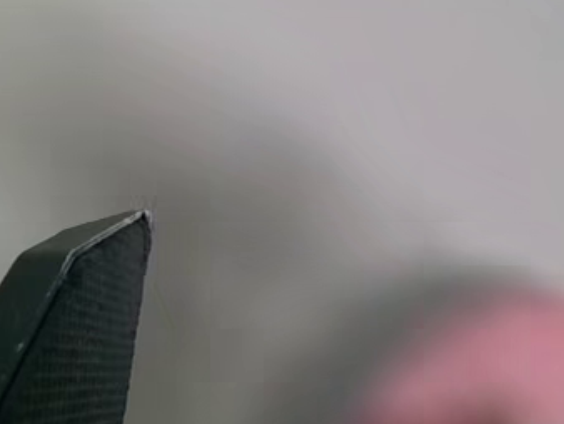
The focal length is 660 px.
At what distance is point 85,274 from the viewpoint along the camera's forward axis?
7.7cm

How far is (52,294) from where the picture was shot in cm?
7.0

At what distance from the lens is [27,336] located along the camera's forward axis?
65 millimetres

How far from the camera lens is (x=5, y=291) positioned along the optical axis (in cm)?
7.1

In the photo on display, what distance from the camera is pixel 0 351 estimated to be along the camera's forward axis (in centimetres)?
6.4

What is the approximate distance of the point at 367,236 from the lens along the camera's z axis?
0.215m

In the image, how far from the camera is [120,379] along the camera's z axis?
0.088 metres

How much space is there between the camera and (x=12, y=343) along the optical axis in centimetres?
6.4

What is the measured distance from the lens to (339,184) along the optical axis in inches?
8.75
